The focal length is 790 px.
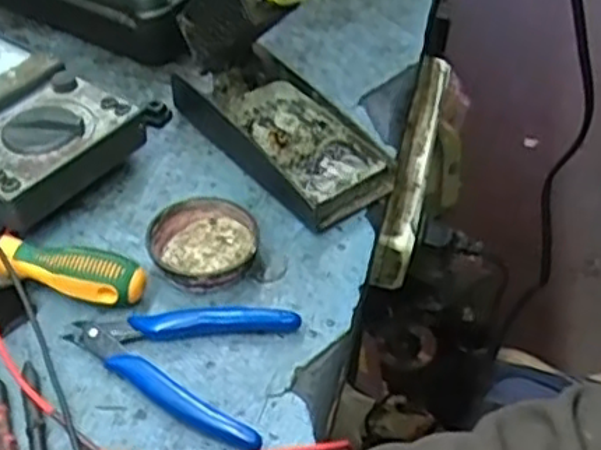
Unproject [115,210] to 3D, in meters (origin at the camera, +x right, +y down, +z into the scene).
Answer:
(-0.117, -0.009, 0.496)

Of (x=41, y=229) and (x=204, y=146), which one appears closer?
(x=41, y=229)

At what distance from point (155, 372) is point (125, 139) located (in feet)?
0.554

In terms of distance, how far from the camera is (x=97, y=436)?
15.27 inches

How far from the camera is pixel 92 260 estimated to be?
430 mm

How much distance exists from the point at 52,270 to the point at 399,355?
970 millimetres

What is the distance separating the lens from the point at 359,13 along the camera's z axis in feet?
2.194

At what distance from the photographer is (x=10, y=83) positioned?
1.665 ft

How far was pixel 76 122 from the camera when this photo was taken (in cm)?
47.7

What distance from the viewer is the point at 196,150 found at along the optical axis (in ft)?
1.764

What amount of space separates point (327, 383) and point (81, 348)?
0.131m

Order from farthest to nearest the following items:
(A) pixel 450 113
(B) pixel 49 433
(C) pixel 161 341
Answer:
(A) pixel 450 113 > (C) pixel 161 341 > (B) pixel 49 433

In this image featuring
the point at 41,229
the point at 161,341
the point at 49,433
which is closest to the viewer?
the point at 49,433

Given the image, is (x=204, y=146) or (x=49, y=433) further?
(x=204, y=146)

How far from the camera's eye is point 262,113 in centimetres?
55.6

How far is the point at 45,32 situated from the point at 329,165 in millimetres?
288

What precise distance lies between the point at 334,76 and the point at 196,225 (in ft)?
0.612

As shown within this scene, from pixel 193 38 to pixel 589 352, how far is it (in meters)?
1.156

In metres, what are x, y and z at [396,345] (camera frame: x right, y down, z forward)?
(0.158, 0.200, 1.331)

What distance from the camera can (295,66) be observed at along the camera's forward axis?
61.6cm

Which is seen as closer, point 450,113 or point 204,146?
point 204,146

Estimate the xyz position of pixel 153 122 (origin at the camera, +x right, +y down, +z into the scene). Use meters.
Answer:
(-0.104, -0.072, 0.552)

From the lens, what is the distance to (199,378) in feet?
1.346
